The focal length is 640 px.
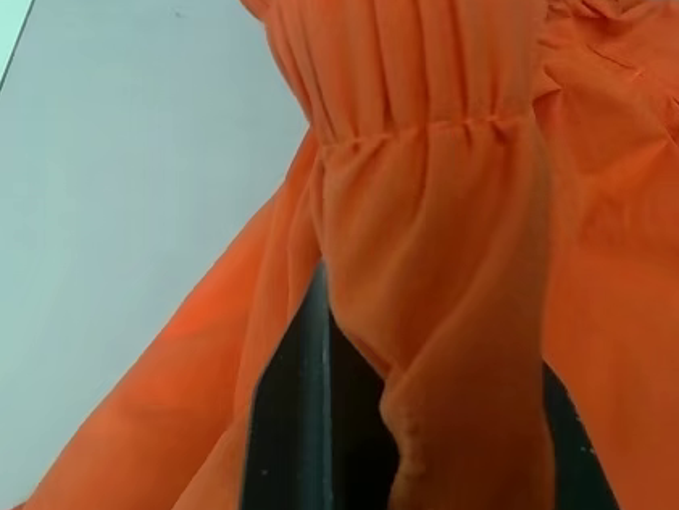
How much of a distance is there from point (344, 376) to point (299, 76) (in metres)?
0.032

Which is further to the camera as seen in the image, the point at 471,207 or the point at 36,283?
the point at 36,283

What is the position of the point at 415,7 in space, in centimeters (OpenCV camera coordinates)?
(0.7, -2.4, 6.2)

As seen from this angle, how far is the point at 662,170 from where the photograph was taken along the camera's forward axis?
0.139 metres

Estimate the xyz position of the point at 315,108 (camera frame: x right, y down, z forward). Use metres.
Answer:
(-0.003, -0.015, 0.066)

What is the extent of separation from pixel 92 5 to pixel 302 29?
254 mm

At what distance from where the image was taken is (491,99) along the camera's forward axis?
0.205ft

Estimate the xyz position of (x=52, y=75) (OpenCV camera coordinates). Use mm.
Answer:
(-123, -77, 263)

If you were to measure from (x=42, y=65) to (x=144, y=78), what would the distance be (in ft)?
0.161

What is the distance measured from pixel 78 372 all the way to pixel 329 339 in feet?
0.552

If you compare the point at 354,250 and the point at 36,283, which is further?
the point at 36,283

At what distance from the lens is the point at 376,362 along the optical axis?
6.4 centimetres

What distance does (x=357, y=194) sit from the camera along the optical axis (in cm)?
6.4

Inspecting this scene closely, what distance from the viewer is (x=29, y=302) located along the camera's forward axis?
8.70 inches

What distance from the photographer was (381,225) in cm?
6.2

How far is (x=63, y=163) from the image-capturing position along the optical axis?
0.802ft

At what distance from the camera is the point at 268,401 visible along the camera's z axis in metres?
0.063

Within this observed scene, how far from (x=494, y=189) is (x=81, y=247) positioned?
199 mm

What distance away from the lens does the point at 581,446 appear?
6.6cm

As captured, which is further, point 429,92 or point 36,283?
point 36,283

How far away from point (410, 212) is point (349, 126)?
11mm
